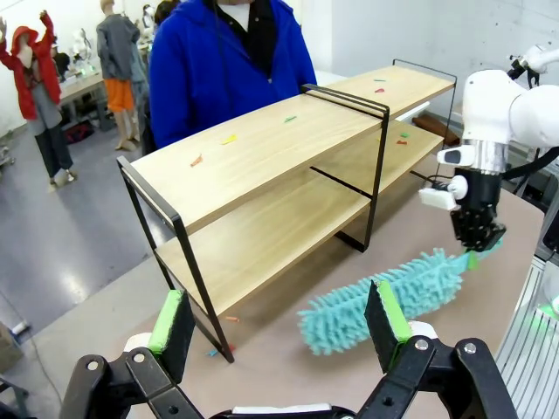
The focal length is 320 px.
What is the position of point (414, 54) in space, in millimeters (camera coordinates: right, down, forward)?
(1419, -1676, 2828)

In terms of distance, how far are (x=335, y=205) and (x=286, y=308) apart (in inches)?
9.26

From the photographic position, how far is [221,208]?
0.363m

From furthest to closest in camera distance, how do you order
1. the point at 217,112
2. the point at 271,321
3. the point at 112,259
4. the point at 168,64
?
the point at 112,259
the point at 217,112
the point at 168,64
the point at 271,321

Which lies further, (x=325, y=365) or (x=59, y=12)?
(x=59, y=12)

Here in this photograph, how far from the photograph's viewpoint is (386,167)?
73.3 centimetres

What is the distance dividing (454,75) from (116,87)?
11.268 ft

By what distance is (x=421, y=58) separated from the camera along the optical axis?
2.809 meters

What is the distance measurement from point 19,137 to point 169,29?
5444 mm

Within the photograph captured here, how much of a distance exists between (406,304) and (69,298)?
2005mm

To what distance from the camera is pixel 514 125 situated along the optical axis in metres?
0.413

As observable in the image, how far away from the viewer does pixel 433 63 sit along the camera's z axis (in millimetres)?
2766

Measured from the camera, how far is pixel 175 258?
536mm

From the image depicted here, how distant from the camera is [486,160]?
1.437 feet

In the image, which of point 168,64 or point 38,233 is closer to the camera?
point 168,64

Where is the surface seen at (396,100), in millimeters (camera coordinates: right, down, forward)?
(244, -235, 597)

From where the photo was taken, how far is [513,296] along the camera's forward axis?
59.9 cm

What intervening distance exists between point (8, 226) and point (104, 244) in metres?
1.356

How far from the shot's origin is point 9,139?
3815mm

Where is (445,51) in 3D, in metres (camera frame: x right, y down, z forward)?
(1.690, -1.664, 2.623)

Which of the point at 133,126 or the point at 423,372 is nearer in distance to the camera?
the point at 423,372

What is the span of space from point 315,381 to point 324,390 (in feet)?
0.077

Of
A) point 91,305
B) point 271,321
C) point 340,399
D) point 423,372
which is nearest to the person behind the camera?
point 423,372
